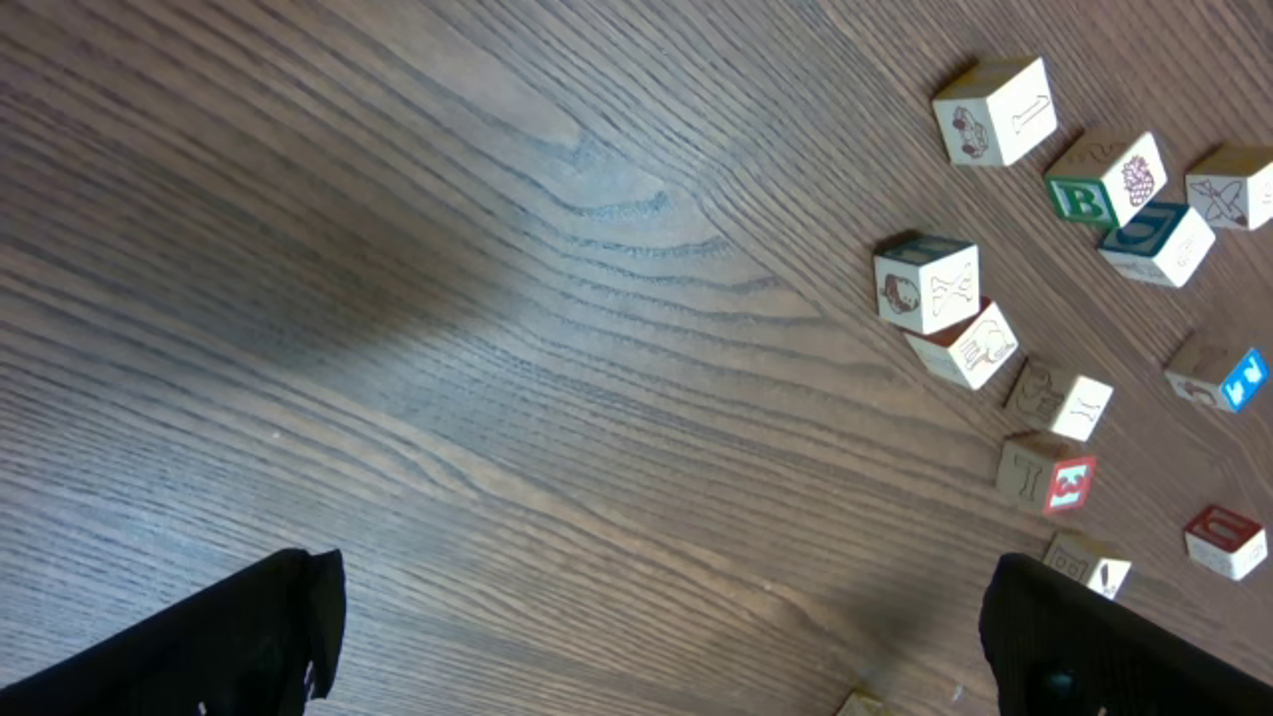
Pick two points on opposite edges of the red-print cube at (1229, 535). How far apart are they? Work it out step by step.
Actual size: about 4.1 cm
Opposite edges: (1212, 569), (1239, 516)
Size in pixels = sqrt((1239 - 1212)^2 + (569 - 516)^2) = 59 px
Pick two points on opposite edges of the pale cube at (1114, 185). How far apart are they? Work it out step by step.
Actual size: about 4.2 cm
Opposite edges: (1075, 143), (1137, 209)
Size in pixels = sqrt((1137 - 1075)^2 + (209 - 143)^2) = 91 px
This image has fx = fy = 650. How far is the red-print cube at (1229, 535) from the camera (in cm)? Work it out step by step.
Distance = focal length * actual size / size in pixels = 650 * 4.1 / 59 = 45.2 cm
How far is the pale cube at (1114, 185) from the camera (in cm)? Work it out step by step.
Distance = focal length * actual size / size in pixels = 650 * 4.2 / 91 = 30.0 cm
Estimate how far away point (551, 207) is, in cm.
23.2
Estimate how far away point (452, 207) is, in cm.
22.0
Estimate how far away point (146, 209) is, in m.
0.19
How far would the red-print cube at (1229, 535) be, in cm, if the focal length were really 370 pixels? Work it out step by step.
Distance = focal length * actual size / size in pixels = 370 * 4.1 / 59 = 25.7 cm
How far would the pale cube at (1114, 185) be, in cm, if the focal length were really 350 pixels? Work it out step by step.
Distance = focal length * actual size / size in pixels = 350 * 4.2 / 91 = 16.2 cm
